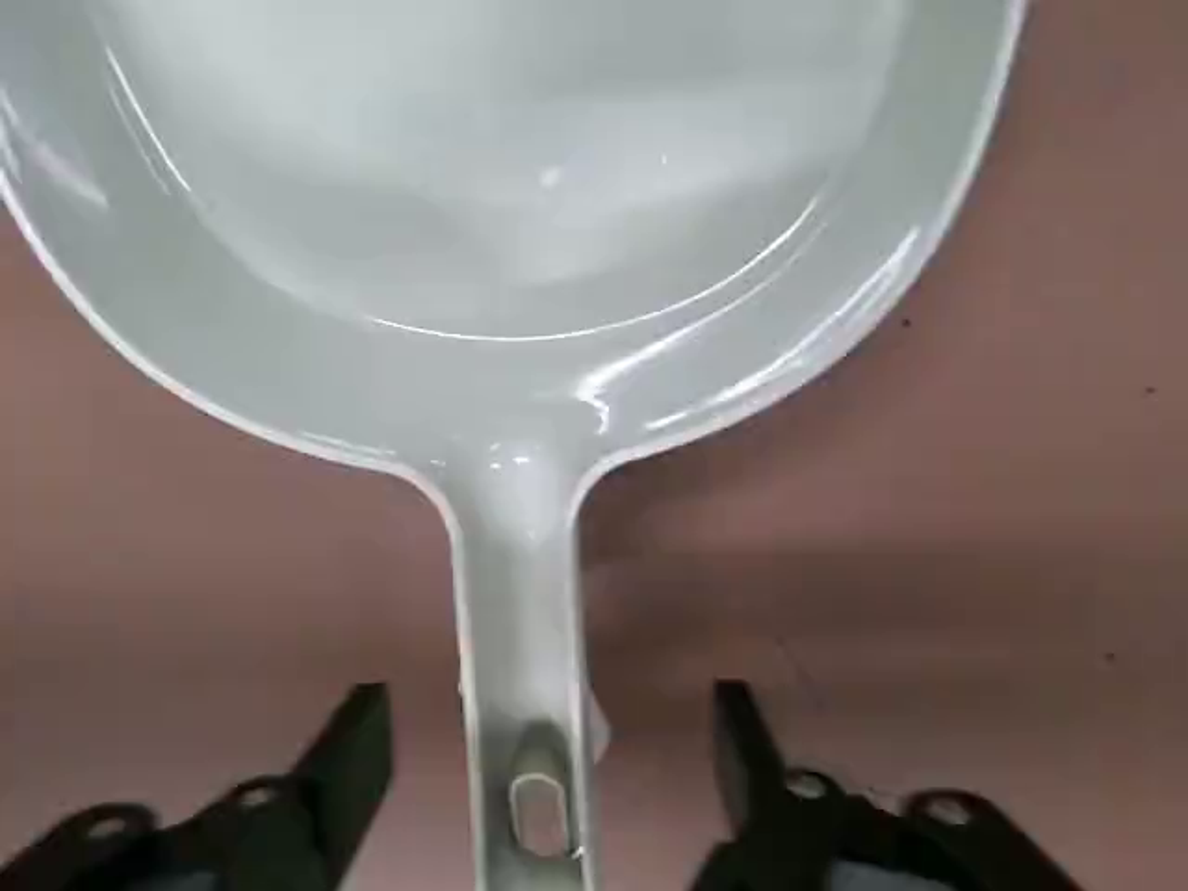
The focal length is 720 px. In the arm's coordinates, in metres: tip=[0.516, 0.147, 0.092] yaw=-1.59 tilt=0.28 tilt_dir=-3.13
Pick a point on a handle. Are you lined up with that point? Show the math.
Handle: pixel (509, 505)
Spot straight below the gripper: (557, 700)
Error right in the image ≈ -0.011 m
Error up in the image ≈ 0.037 m
Image right, in the arm's axes = (cos(yaw), sin(yaw)) = (cos(-1.59), sin(-1.59)) = (-0.019, -1.000)
Image up, in the arm's axes = (-sin(yaw), cos(yaw)) = (1.000, -0.019)
Move = error right × image right + error up × image up = -0.011 × (-0.019, -1.000) + 0.037 × (1.000, -0.019) = (0.037, 0.010) m
New position = tip + move = (0.516, 0.147) + (0.037, 0.010) = (0.553, 0.157) m
Distance to move = √(0.037² + 0.010²) = 0.038 m
Lined up (within 0.02 m)? 0.038 ≥ 0.02, so no
